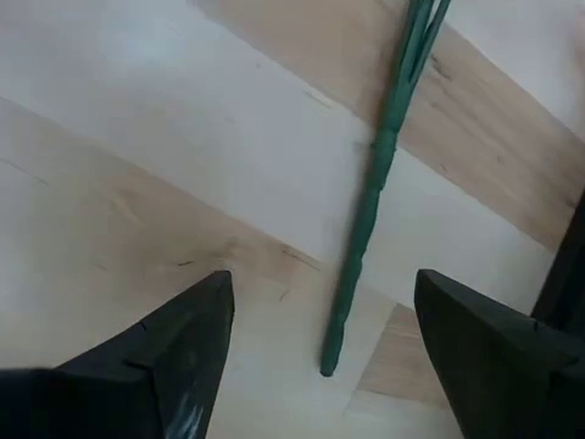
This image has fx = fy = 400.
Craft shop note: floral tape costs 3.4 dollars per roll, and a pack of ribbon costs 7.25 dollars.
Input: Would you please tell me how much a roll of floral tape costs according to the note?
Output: A roll of floral tape costs 3.4 dollars.
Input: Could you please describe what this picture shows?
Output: A thin green stem-like object that splits into strands near the top lies on a light wooden surface, with two dark gripper fingers reaching in from the bottom.
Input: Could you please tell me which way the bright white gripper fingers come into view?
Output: The gripper fingers are actually black, and they come in from the bottom corners.
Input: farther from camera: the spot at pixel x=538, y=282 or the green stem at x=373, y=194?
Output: spot at pixel x=538, y=282
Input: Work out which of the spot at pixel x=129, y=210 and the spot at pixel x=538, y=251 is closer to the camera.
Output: spot at pixel x=129, y=210
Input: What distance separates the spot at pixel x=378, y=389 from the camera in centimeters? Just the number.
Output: 12.8
